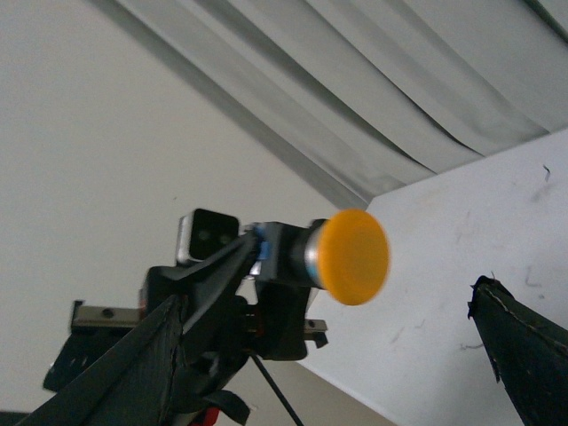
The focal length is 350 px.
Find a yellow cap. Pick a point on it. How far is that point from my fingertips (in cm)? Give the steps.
Where the fingertips would meet: pixel (312, 296), depth ~ 10.0 cm
Yellow cap: pixel (351, 244), depth ~ 13.1 cm
Forward = object depth - fingertip depth = 13.1 - 10.0 = 3.1 cm
Right of the fingertips ~ 1.7 cm
Down from the fingertips ~ -1.2 cm
Straight-line distance = sqrt(forward**2 + right**2 + down**2) = sqrt(3.1**2 + 1.7**2 + (-1.2)**2) = 3.7 cm
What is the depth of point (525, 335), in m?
0.079
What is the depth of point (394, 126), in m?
0.683
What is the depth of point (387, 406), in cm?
47.7
